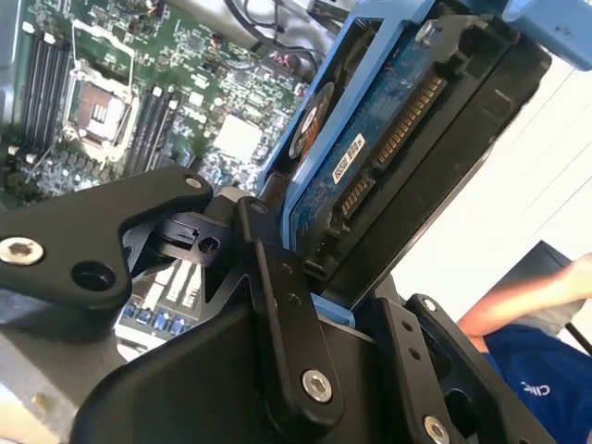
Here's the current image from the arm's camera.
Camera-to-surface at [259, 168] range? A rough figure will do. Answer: 46 centimetres.
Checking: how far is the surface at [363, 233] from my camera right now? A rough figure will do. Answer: Somewhere near 10 centimetres.
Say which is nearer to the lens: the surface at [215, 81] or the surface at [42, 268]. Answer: The surface at [42, 268] is nearer the lens.
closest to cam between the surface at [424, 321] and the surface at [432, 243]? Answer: Should be the surface at [424, 321].
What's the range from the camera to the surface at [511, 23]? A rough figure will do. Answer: I'd say 7 centimetres.
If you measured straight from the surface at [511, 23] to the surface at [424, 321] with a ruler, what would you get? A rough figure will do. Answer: Around 8 centimetres.
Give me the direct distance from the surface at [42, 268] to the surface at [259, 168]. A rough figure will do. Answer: About 41 centimetres apart.
